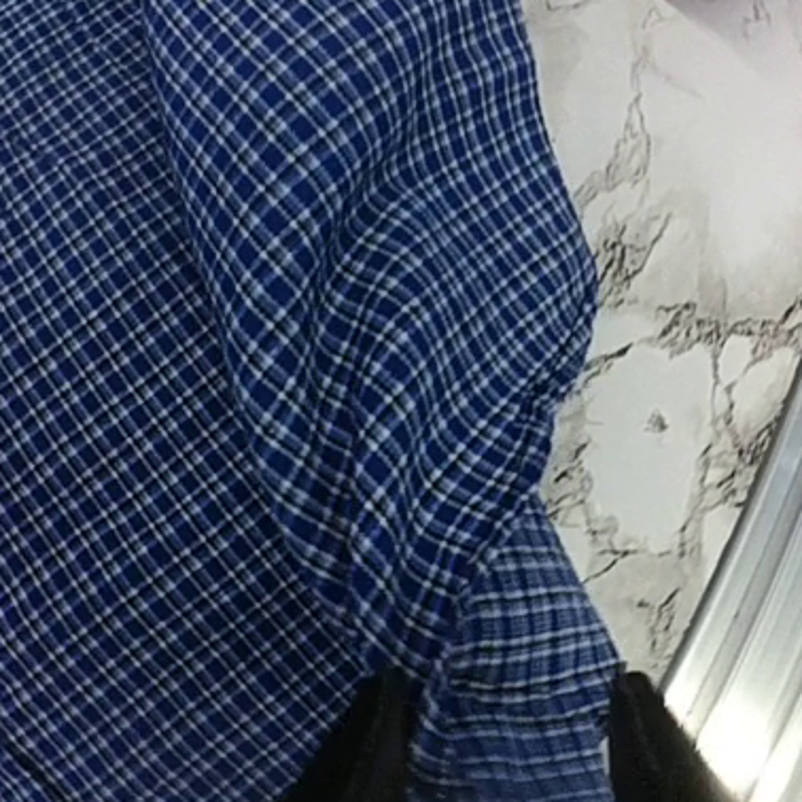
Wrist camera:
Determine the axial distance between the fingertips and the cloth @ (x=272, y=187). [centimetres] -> 5.6 centimetres
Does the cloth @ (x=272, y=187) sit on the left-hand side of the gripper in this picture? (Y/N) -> Y
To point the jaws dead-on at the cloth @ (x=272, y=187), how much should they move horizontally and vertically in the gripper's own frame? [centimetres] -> 4.1 centimetres left and 6.1 centimetres up
